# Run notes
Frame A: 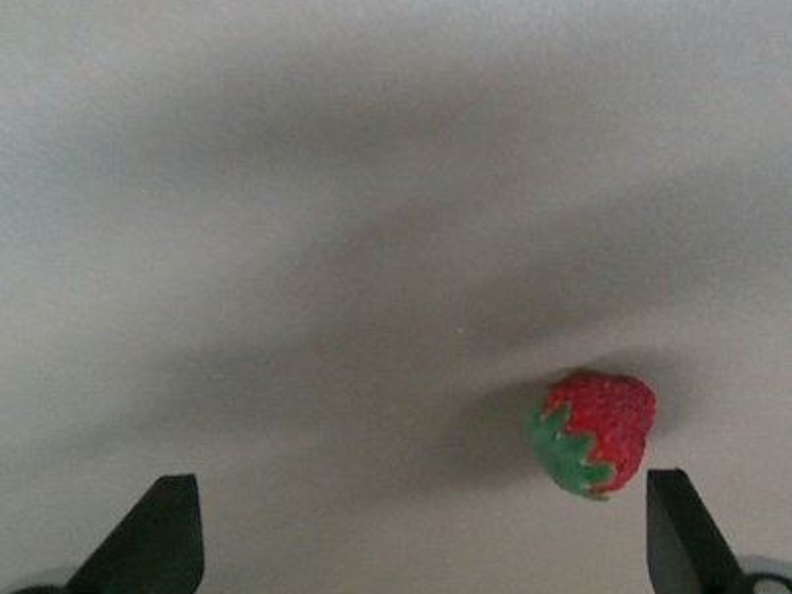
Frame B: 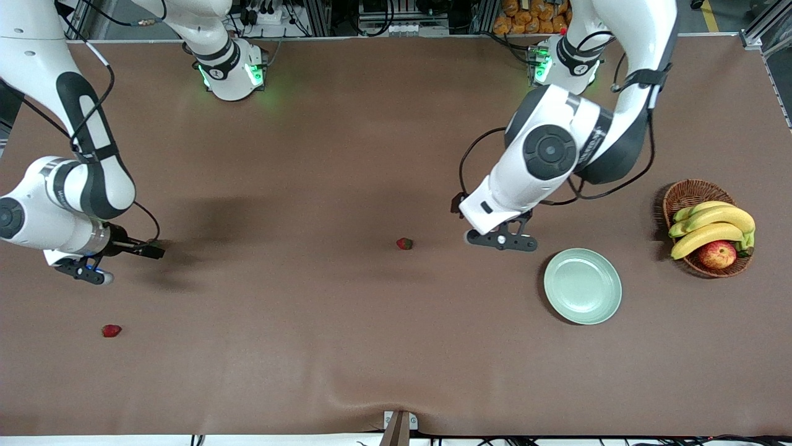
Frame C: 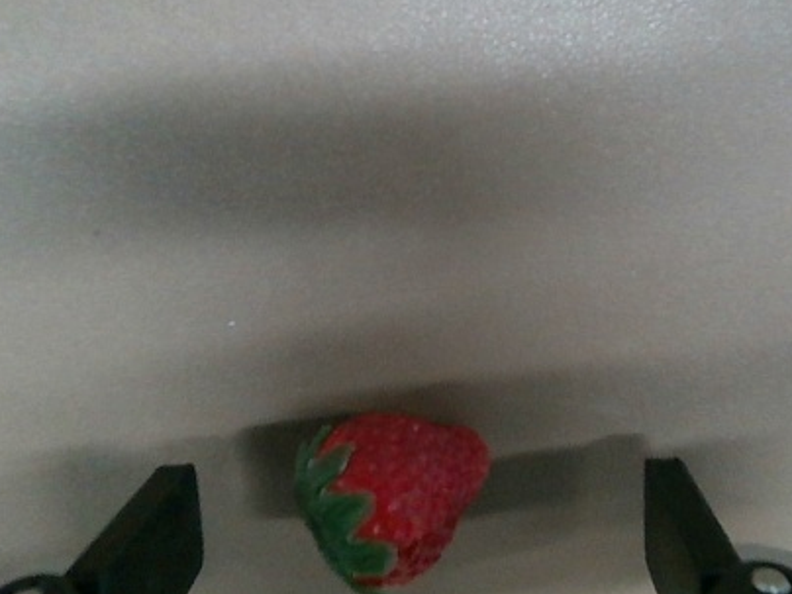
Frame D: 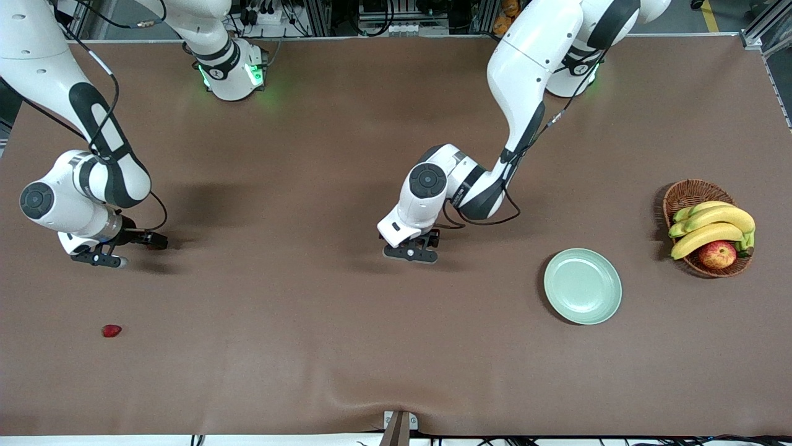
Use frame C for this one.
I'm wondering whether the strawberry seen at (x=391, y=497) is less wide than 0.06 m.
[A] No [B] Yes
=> B
